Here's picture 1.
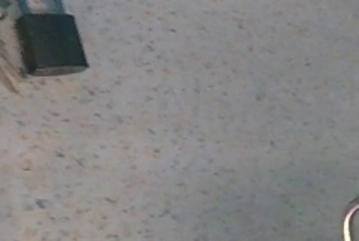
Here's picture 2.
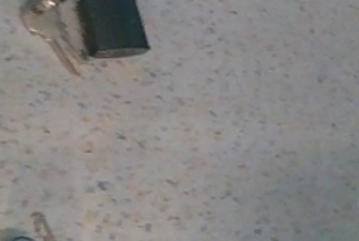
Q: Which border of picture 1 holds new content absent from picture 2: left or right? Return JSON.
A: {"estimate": "right"}
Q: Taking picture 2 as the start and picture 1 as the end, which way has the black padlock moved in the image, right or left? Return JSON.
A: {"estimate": "left"}
